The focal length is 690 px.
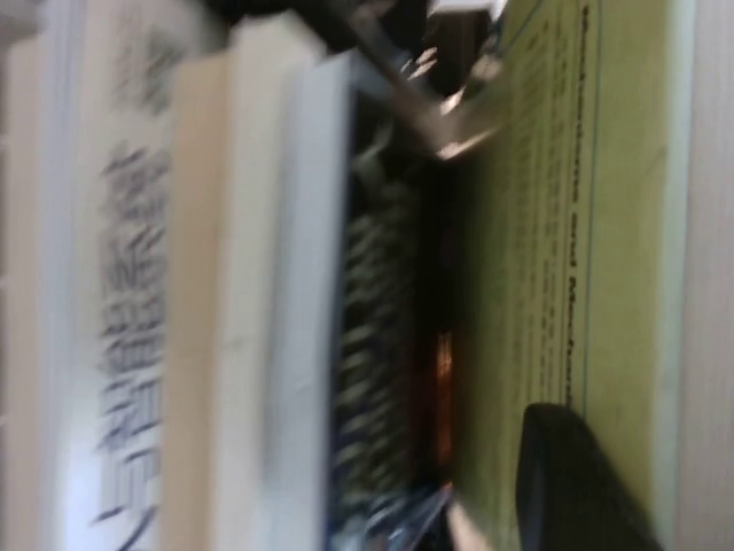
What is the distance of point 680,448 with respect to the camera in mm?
92
